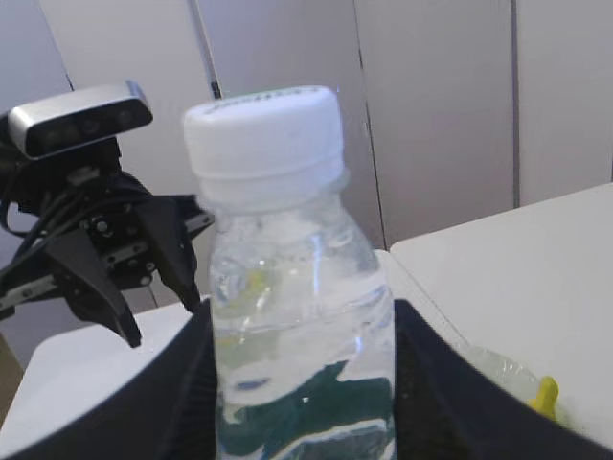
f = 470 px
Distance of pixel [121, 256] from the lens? ~29.2 centimeters
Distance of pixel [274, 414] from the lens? ~9.2 centimeters
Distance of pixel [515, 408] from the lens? ~7.2 centimeters
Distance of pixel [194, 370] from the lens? ~8.3 centimeters
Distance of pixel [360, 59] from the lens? ~134.6 centimeters
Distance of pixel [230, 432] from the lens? ~9.5 centimeters
